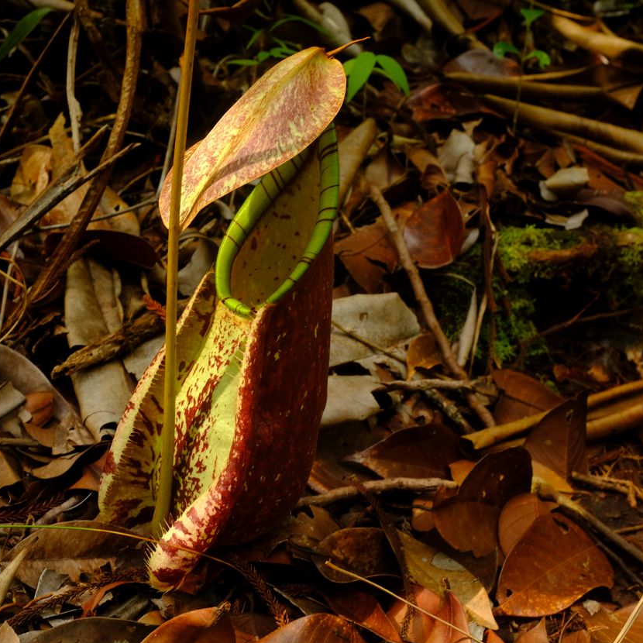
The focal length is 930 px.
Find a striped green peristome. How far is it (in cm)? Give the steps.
Location: (263, 205)
Endpoints: (223, 301), (336, 134)
Apparent size = √((336 - 223)² + (301 - 134)²) = 202 px
Actual size ≈ 8.4 cm
Depth = focal length · actual size / apparent size = 930 · 8.4 / 202 = 38.7 cm
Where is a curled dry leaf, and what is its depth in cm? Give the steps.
Location: (550, 569)
Endpoints: (496, 608), (593, 541)
Apparent size = √((593 - 496)² + (608 - 541)²) = 118 px
Actual size ≈ 5.5 cm
Depth = focal length · actual size / apparent size = 930 · 5.5 / 118 = 43.3 cm
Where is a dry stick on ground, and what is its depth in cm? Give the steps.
Location: (427, 304)
Endpoints: (373, 185), (486, 425)
Apparent size = √((486 - 373)² + (425 - 185)²) = 265 px
Actual size ≈ 16.1 cm
Depth = focal length · actual size / apparent size = 930 · 16.1 / 265 = 56.5 cm
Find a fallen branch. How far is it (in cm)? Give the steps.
Location: (376, 489)
Endpoints: (299, 500), (454, 483)
Apparent size = √((454 - 299)² + (500 - 483)²) = 156 px
Actual size ≈ 7.6 cm
Depth = focal length · actual size / apparent size = 930 · 7.6 / 156 = 45.3 cm
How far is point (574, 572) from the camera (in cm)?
44.4
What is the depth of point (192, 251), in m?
0.57
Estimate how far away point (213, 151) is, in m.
0.34
